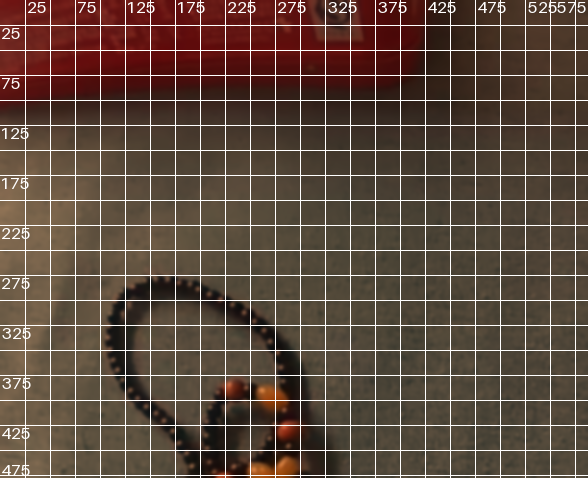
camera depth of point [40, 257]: 17.6cm
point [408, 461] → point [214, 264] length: 7.6cm
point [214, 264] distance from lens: 15.8cm
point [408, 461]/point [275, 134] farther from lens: point [275, 134]
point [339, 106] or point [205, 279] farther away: point [339, 106]
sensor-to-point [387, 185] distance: 16.1cm
